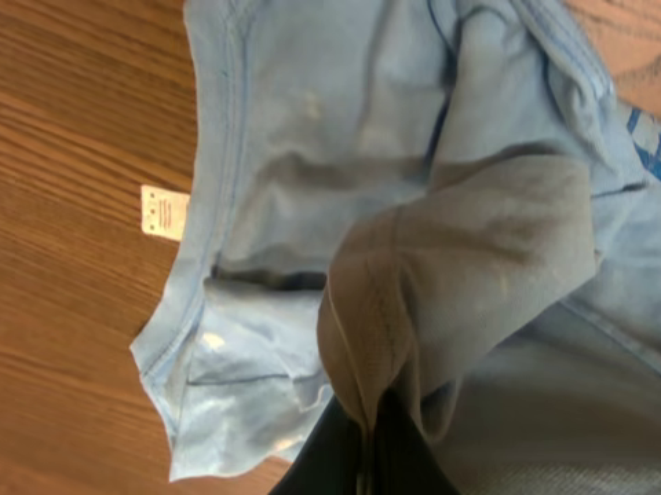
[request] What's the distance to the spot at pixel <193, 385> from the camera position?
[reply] Approximately 10.1 inches.
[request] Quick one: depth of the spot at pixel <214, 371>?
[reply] It's roughly 10.0 inches from the lens.
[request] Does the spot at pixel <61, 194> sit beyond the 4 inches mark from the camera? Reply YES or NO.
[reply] YES
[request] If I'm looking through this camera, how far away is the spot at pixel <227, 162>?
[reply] Its depth is about 8.2 inches.
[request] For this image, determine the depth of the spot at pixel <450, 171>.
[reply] Somewhere near 7.0 inches.
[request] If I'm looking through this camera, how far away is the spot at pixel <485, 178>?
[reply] About 6.8 inches.
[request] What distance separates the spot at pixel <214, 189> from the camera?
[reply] Approximately 8.5 inches.
